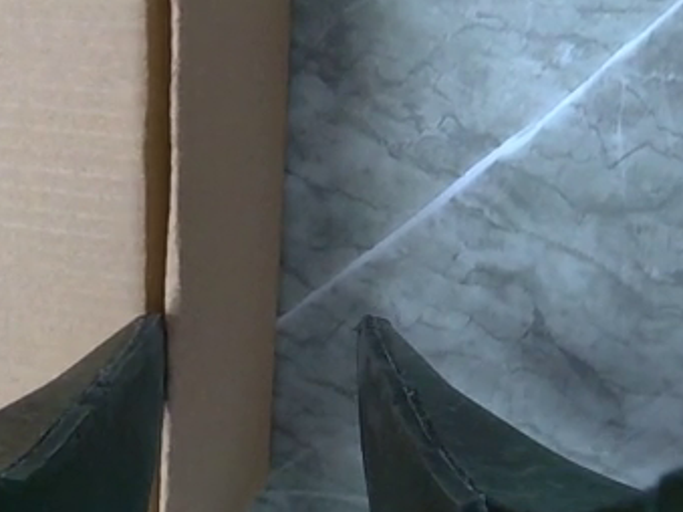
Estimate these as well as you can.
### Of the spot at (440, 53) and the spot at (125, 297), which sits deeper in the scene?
Of the spot at (440, 53) and the spot at (125, 297), the one farther from the camera is the spot at (440, 53).

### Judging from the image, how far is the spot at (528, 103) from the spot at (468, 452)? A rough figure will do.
A string stretched from the spot at (528, 103) to the spot at (468, 452) would measure 11 cm.

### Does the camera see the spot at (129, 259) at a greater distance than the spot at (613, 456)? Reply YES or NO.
NO

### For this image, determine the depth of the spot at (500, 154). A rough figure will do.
The distance between the lens and the spot at (500, 154) is 18 cm.

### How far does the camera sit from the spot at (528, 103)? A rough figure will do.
The image puts the spot at (528, 103) at a depth of 18 cm.

